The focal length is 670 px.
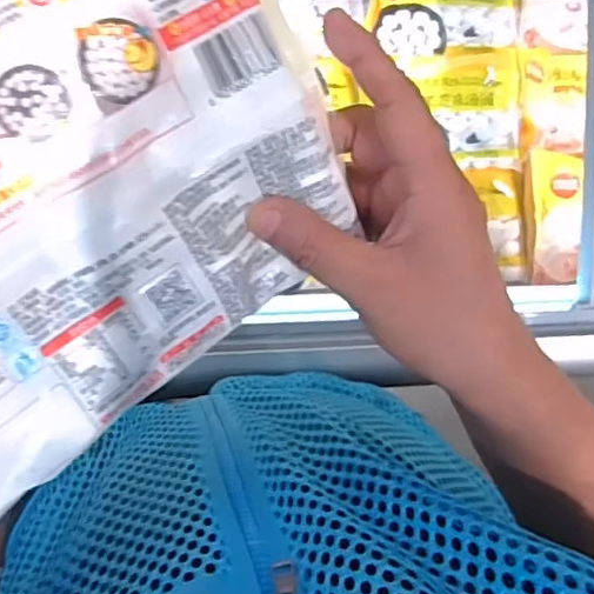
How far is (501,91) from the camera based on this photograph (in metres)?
0.89

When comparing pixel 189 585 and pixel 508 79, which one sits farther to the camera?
pixel 508 79

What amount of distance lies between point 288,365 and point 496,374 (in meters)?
0.30

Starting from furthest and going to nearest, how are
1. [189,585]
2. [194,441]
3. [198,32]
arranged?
[194,441] → [189,585] → [198,32]

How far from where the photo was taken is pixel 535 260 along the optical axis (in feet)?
2.91

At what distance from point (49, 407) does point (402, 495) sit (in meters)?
0.15

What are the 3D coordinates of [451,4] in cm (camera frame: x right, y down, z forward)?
(20.8, -39.6, 88.7)

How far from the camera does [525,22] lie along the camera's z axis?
2.932 feet

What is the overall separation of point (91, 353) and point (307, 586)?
122 mm

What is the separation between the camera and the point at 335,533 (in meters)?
0.27

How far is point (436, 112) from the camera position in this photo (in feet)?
2.94

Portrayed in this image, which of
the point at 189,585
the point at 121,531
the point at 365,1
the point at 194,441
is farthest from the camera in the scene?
the point at 365,1

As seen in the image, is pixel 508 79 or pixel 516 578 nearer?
pixel 516 578

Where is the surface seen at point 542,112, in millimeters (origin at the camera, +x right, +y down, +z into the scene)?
(337, -254, 908)

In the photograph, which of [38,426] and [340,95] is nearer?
[38,426]

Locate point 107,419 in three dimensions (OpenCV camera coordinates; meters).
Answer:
(-0.076, 0.049, 0.269)

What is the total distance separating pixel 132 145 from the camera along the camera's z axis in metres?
0.24

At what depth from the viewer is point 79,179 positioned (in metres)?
0.24

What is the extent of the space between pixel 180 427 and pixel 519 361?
0.20 meters

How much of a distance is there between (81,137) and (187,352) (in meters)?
0.10

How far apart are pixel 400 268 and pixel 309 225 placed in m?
0.04

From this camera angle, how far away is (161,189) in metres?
0.25

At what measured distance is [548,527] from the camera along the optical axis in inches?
13.05
